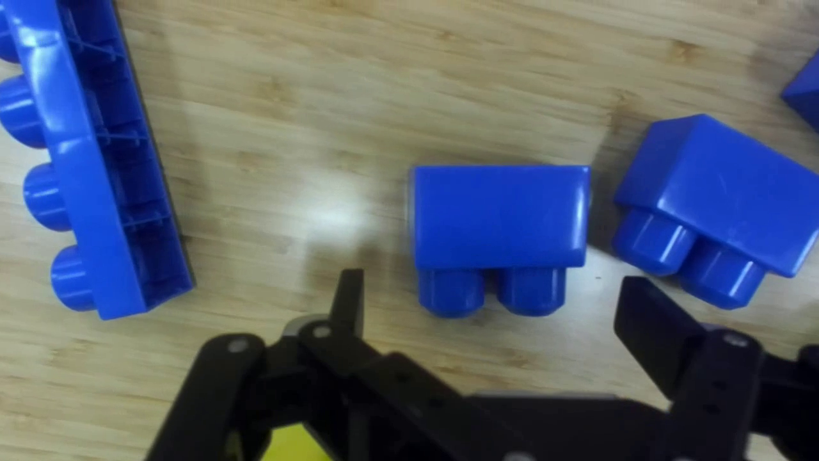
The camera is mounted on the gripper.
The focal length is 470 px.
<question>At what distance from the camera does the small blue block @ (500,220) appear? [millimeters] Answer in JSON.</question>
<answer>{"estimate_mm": 162}</answer>
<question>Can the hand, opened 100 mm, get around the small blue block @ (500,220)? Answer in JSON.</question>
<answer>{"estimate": true}</answer>
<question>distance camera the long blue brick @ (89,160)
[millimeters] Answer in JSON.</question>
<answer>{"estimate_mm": 162}</answer>
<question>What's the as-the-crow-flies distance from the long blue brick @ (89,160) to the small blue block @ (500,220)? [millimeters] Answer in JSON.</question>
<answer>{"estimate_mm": 143}</answer>
